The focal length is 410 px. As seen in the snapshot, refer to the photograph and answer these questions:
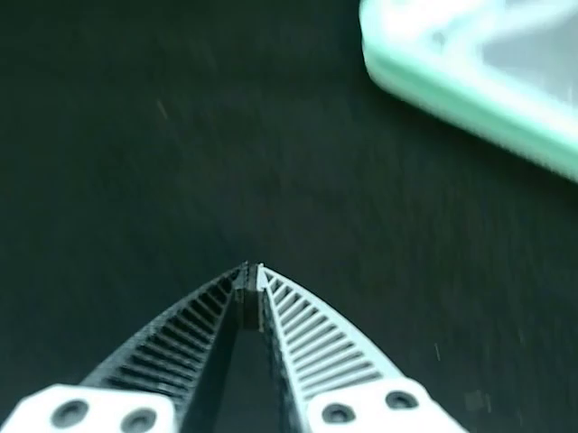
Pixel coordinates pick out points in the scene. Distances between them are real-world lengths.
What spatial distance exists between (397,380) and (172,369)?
0.047 m

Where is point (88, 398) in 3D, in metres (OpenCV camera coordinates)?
(-0.034, 0.033, 0.073)

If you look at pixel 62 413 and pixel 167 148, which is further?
pixel 167 148

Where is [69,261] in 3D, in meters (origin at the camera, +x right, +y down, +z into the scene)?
(-0.089, 0.021, 0.175)

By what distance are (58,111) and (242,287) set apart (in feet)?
0.432

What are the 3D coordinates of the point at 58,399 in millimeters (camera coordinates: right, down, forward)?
(-39, 33, 73)

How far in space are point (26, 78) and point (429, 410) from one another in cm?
21.5

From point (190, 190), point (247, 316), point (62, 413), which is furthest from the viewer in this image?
point (190, 190)

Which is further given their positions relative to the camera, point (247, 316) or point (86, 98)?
point (86, 98)

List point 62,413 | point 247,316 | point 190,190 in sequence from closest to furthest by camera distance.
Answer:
point 62,413 < point 247,316 < point 190,190

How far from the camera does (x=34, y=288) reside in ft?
0.572

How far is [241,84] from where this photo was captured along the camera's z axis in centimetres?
18.4

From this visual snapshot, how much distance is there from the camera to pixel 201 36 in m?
0.191

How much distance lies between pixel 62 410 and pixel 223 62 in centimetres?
15.4

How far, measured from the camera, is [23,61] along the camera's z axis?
0.648ft

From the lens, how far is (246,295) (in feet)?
0.410

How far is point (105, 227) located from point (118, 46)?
0.086m

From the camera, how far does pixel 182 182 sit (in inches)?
6.98

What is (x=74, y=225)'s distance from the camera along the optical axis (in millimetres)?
178

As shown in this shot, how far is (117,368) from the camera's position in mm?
87

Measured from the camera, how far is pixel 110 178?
181 millimetres

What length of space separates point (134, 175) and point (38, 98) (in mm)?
62
